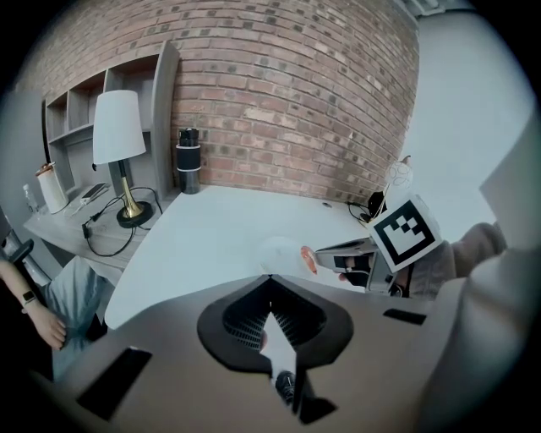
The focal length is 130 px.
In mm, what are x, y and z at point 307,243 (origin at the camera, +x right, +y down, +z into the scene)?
(119, 91, 384)

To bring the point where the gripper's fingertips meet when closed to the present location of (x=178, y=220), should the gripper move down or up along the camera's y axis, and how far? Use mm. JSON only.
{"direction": "up", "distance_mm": 37}

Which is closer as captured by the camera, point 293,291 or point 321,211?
point 293,291

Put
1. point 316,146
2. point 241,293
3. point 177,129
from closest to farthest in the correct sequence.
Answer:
point 241,293, point 177,129, point 316,146

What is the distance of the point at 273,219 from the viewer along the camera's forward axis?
456mm

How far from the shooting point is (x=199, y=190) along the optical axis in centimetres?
49.9

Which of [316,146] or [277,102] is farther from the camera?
[316,146]

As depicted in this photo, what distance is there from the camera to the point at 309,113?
1.515 feet

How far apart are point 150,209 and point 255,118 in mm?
527

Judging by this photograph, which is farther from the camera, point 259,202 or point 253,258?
point 259,202

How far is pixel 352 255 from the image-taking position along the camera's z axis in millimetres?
158

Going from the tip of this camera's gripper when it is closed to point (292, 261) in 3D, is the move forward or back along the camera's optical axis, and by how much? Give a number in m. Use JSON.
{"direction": "forward", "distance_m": 0.199}

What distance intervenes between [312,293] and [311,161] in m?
0.640

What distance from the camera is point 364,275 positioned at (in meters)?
0.152

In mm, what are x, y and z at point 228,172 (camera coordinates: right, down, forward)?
(-187, -194, 563)

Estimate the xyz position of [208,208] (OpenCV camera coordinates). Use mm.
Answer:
(-213, -22, 425)

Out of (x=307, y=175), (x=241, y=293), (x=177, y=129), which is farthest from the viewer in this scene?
(x=307, y=175)

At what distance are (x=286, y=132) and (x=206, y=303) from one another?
24.09 inches

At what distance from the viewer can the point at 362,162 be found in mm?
635

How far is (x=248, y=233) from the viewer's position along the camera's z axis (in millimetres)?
367

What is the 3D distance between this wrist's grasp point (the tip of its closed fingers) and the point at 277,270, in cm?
18.5

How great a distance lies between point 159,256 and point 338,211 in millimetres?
768

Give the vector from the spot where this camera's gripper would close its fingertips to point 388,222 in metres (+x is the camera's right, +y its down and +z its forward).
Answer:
(0.124, -0.044, 0.001)

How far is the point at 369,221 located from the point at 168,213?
88.1 centimetres

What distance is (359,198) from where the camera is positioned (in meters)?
0.786

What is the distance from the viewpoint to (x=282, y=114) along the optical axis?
45.3cm

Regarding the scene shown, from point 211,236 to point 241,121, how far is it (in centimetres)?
45.7
